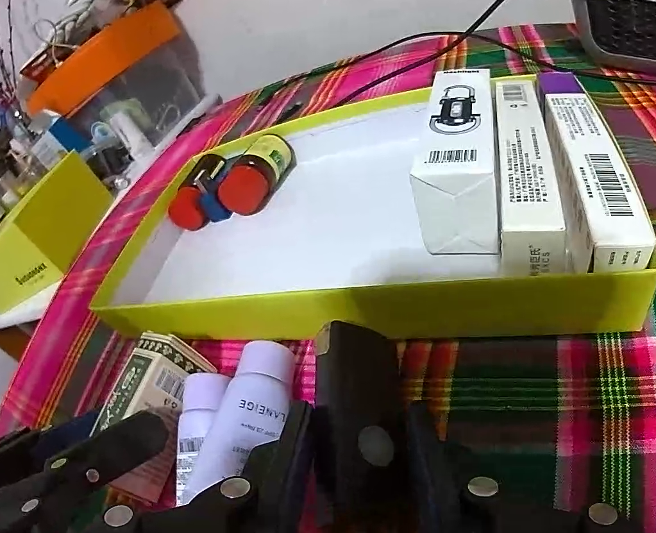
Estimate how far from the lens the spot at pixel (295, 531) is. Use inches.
Approximately 2.8 inches.
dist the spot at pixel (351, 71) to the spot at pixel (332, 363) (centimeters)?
They're about 37.6 centimeters apart.
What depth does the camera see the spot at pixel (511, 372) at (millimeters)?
Estimated at 120 millimeters.
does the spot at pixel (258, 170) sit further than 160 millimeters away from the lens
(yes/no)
Yes.
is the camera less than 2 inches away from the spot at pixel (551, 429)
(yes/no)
No.
